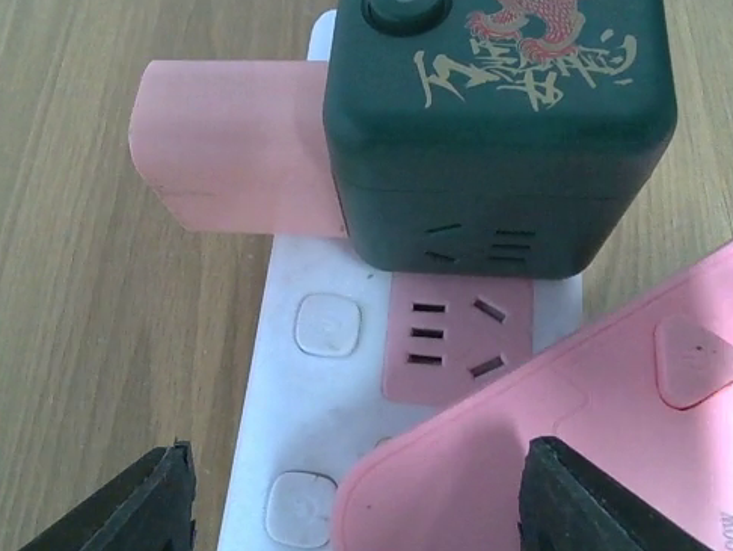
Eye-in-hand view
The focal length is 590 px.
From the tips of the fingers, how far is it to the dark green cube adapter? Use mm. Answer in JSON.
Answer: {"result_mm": 65}
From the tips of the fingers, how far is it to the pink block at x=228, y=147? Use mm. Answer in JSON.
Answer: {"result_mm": 67}
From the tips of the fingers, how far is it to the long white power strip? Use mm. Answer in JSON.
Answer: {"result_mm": 42}
